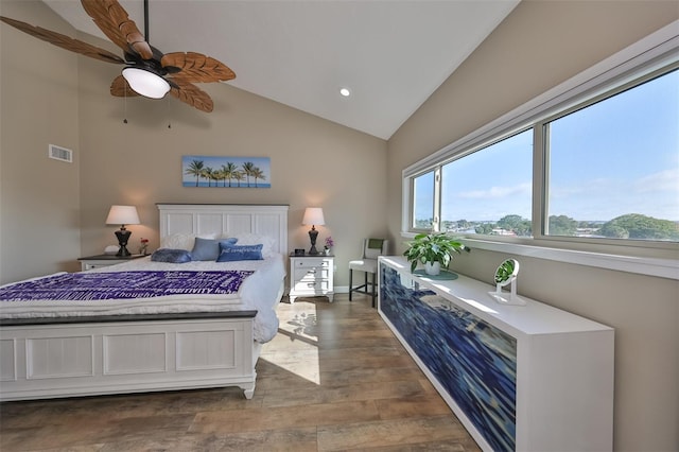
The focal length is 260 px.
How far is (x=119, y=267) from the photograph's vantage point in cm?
276

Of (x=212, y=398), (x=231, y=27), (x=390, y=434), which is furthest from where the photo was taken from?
(x=231, y=27)

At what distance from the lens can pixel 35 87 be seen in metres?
3.21

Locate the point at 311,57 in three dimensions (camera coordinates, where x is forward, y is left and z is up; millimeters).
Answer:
(2707, 296, 1769)

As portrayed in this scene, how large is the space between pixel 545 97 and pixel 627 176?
571 mm

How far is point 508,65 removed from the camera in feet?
5.46

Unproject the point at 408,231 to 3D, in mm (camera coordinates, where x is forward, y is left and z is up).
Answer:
(3607, -974, -82)

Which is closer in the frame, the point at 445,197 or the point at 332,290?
the point at 445,197

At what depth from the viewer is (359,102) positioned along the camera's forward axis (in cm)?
328

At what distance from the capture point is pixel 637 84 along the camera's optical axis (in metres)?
1.06

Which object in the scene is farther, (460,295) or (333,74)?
(333,74)

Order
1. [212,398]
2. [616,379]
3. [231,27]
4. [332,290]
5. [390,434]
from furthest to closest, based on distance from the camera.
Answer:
1. [332,290]
2. [231,27]
3. [212,398]
4. [390,434]
5. [616,379]

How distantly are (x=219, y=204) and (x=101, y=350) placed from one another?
102 inches

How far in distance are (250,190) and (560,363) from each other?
401 cm

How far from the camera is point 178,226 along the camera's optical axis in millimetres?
3910

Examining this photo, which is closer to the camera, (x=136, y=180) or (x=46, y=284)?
(x=46, y=284)

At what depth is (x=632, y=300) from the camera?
3.36 ft

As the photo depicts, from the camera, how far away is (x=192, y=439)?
1431 millimetres

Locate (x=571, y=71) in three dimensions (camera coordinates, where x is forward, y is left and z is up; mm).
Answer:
(1271, -1145, 763)

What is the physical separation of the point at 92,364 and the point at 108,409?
0.30 meters

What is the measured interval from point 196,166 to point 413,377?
4036mm

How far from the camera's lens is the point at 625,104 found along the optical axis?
1.12 m

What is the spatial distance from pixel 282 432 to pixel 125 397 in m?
1.18
